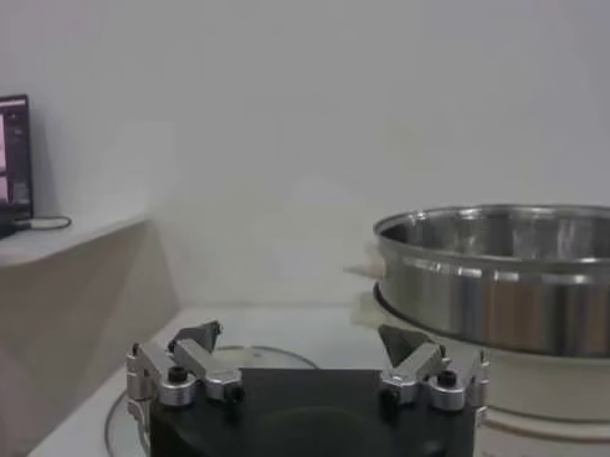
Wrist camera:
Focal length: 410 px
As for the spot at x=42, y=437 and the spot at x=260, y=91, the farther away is the spot at x=42, y=437.
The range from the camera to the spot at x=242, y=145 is 0.81 metres.
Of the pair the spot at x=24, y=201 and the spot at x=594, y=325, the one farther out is the spot at x=24, y=201.
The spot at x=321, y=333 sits 0.71 metres from the camera.
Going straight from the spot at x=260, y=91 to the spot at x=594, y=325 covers 0.66 metres.
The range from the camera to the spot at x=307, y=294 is 0.83 metres.
